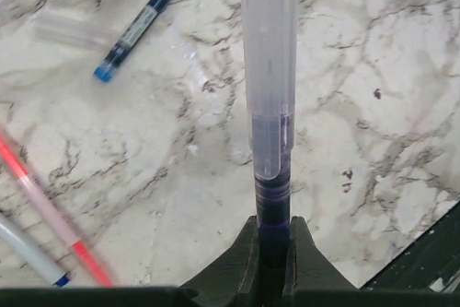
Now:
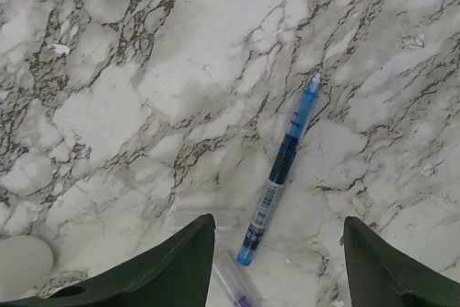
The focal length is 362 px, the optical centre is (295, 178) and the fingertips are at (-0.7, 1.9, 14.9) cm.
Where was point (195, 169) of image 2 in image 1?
out of view
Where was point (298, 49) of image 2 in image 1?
out of view
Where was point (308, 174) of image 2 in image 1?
[185, 23]
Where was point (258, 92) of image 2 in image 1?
out of view
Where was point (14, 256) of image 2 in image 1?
out of view
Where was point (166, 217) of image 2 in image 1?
[26, 20]
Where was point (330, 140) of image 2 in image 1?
[206, 3]
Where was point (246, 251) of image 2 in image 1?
[107, 65]
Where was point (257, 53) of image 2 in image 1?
out of view
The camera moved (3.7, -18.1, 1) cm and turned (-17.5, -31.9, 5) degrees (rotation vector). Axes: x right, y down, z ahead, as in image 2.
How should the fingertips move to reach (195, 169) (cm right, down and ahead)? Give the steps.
Match in image 1: out of view, so can't triangulate
Depth ≈ 21.4 cm
Right of the camera = (x - centre x) · depth / focal length = (195 - 295) · 21.4 / 362 = -5.9 cm
Down from the camera = (y - centre y) · depth / focal length = (169 - 178) · 21.4 / 362 = -0.5 cm
From the fingertips = (right, down, depth) - fingertips = (-5.9, -0.5, 21.4) - (-0.7, 1.9, 14.9) = (-5.2, -2.4, 6.5) cm
Between the fingers? no
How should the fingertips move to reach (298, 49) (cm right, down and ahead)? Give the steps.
Match in image 1: out of view, so can't triangulate
Depth ≈ 18.9 cm
Right of the camera = (x - centre x) · depth / focal length = (298 - 295) · 18.9 / 362 = 0.2 cm
Down from the camera = (y - centre y) · depth / focal length = (49 - 178) · 18.9 / 362 = -6.7 cm
From the fingertips = (right, down, depth) - fingertips = (0.2, -6.7, 18.9) - (-0.7, 1.9, 14.9) = (0.9, -8.6, 4.0) cm
Between the fingers? no
